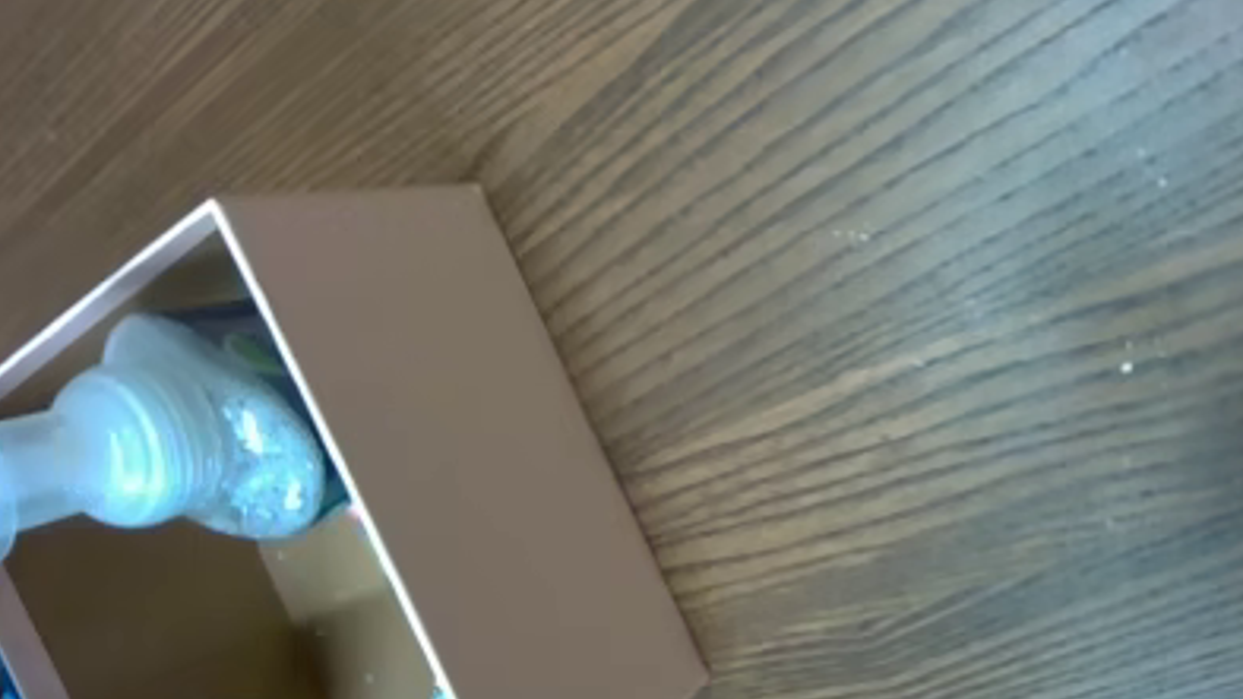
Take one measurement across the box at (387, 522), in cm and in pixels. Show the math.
Real size ≈ 22.1 cm
Edges: (23, 694), (590, 427)
Size in pixels = sqrt((590 - 23)^2 + (694 - 427)^2) = 627 px
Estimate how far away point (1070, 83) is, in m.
0.27
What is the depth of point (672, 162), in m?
0.32
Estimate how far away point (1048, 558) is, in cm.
29.3
